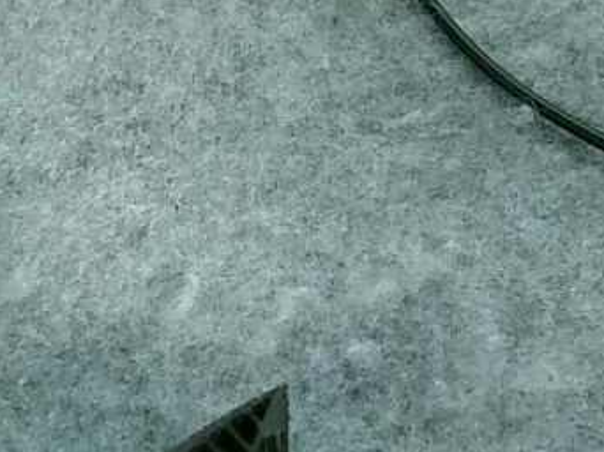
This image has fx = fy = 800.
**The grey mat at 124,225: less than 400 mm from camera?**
Yes

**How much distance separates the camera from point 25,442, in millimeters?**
The camera is 174 mm from point 25,442.

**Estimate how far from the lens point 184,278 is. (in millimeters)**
I'd estimate 181 mm.

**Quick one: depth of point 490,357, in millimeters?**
I'd estimate 168 mm.

